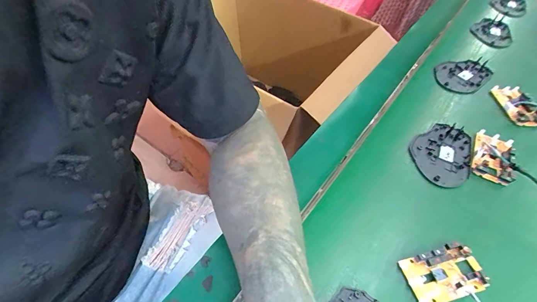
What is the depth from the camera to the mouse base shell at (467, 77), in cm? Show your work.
Edge pixels: (435, 80), (493, 72)
Actual size parallel to the image plane ≈ 10.1 cm
Size in pixels = √((493 - 435)² + (80 - 72)²) = 59 px
Focal length ≈ 300 px
Distance from the camera = focal length × actual size / size in pixels = 300 × 10.1 / 59 = 51.4 cm
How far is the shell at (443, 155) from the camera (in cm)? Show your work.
Edge pixels: (440, 123), (441, 187)
Actual size parallel to the image plane ≈ 8.5 cm
Size in pixels = √((441 - 440)² + (187 - 123)²) = 64 px
Distance from the camera = focal length × actual size / size in pixels = 300 × 8.5 / 64 = 39.8 cm
